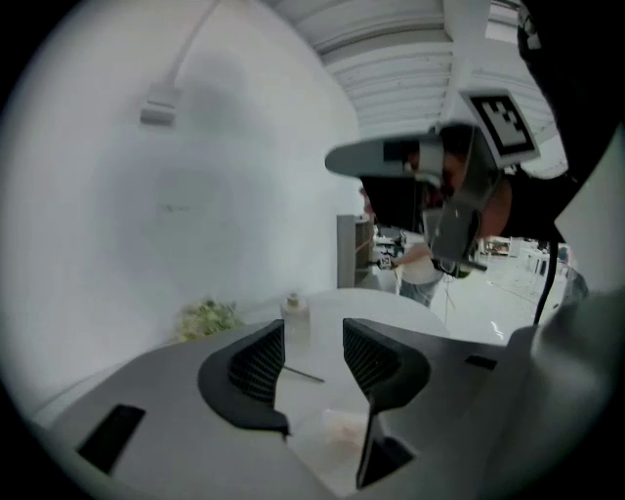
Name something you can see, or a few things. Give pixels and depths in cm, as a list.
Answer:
- bottle [293,313]: 29.5 cm

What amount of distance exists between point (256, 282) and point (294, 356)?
11.50 inches

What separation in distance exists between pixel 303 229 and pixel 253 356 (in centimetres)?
65.8

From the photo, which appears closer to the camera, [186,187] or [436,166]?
[436,166]

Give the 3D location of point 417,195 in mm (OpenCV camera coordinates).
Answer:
(102, -51, 121)

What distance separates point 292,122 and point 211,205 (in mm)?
563

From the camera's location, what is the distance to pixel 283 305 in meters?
0.315

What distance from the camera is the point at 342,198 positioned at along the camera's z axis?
1.145m

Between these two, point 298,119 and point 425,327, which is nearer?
point 425,327

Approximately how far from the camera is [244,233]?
435 millimetres

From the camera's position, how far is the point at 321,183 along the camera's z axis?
845 millimetres

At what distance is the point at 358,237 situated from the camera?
125.3 centimetres

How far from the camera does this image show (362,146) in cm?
10.5

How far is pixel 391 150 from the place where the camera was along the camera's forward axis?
9.2 centimetres

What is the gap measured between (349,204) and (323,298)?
105.4 cm

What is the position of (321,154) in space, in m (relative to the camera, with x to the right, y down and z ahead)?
(0.059, -0.582, 0.826)

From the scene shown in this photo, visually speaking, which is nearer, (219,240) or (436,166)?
(436,166)

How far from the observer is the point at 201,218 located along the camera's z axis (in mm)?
320
